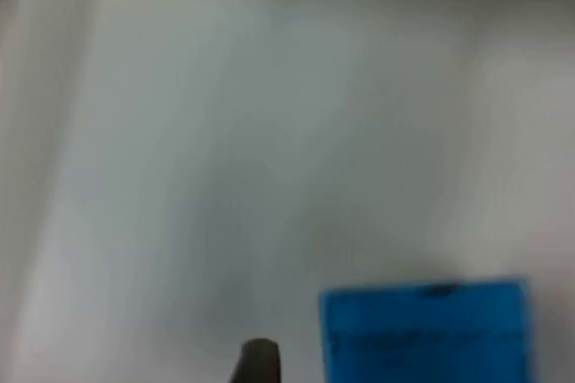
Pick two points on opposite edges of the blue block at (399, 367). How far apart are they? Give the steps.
Real size ≈ 5.4 cm
Edge pixels: (326, 371), (531, 361)
Apparent size = sqrt((531 - 326)^2 + (371 - 361)^2) = 205 px
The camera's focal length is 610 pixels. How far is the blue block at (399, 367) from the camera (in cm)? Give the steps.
Distance = focal length * real size / apparent size = 610 * 5.4 / 205 = 16.1 cm
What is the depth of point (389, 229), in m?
0.23
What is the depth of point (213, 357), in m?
0.22
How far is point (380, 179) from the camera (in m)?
0.23
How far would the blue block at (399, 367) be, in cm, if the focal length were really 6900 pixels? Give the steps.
Distance = focal length * real size / apparent size = 6900 * 5.4 / 205 = 181.8 cm
